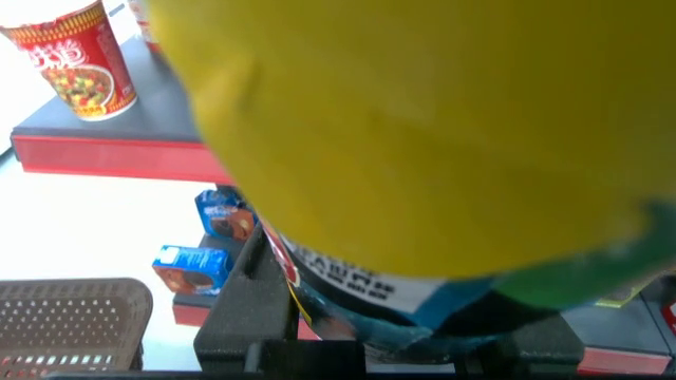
camera to the spot at pixel x=55, y=319 distance pls
In inches, please. Number only.
11.4
Need depth of the spot at pixel x=86, y=59 from the camera. In inches, please. Number only.
12.3
is the spot at pixel x=162, y=117 more distant from the lens than the spot at pixel x=172, y=260
Reply YES or NO.
NO.
The spot at pixel x=188, y=282 is less than 51 inches from camera, true? Reply YES or NO.
YES.
